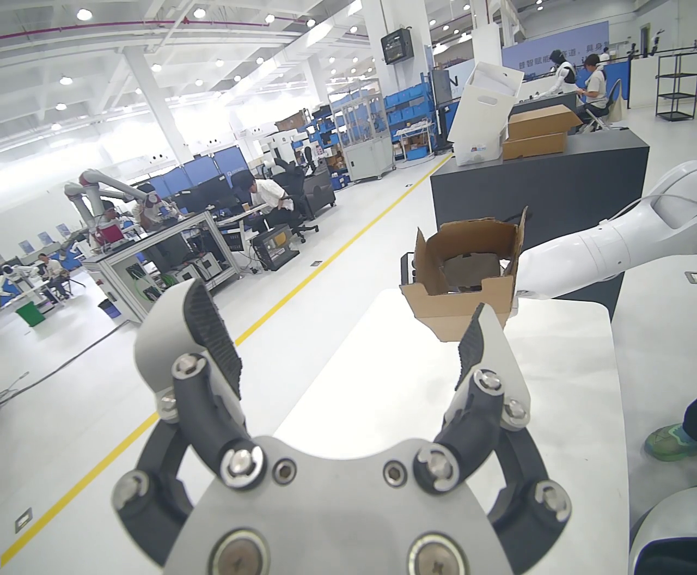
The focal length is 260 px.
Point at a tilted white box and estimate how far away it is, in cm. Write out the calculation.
Position in the image: (484, 115)
Endpoints: (468, 163), (500, 65)
Span in the image = sqrt((500 - 468)**2 + (163 - 65)**2) = 103 px
Physical span ~ 40.5 cm
Distance = focal length * physical span / span in the image = 260 * 40.5 / 103 = 102.2 cm
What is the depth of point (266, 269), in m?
3.262
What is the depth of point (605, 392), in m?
0.427
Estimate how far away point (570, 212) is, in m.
0.952
